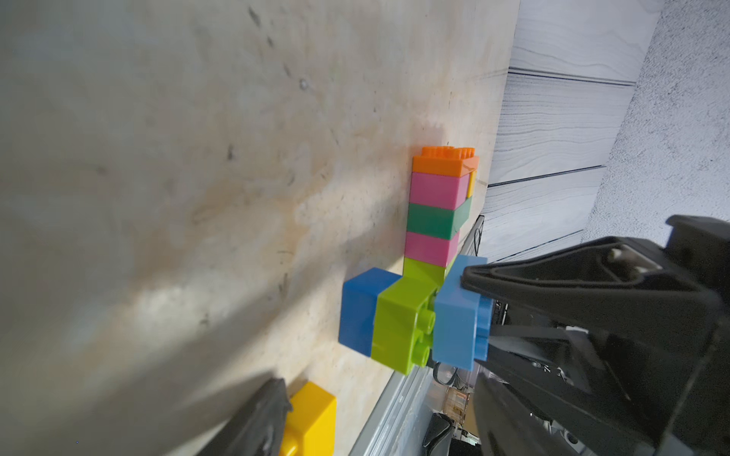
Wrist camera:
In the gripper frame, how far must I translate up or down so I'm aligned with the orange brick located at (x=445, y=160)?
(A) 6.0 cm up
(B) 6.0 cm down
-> (A) 6.0 cm up
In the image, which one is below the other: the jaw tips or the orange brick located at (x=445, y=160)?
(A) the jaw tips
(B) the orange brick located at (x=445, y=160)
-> (A) the jaw tips
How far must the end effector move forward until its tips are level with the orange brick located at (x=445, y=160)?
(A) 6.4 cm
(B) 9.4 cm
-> (B) 9.4 cm
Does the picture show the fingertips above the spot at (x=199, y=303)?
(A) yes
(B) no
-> (B) no
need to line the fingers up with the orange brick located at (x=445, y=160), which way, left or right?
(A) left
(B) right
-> (B) right
